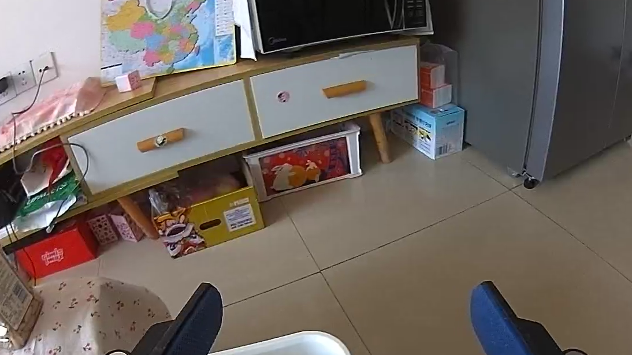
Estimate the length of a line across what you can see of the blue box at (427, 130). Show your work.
True span ≈ 15.8 cm
Edge pixels: (427, 107), (427, 155)
Span in pixels = 155 - 107 = 48 px
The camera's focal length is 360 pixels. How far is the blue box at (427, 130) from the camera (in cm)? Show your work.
Distance from the camera = focal length * true span / span in pixels = 360 * 15.8 / 48 = 118.5 cm
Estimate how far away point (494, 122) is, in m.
0.997
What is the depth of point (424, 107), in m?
1.115
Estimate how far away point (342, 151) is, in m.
1.041
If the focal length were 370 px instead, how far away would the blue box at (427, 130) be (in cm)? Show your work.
Distance from the camera = focal length * true span / span in pixels = 370 * 15.8 / 48 = 121.8 cm
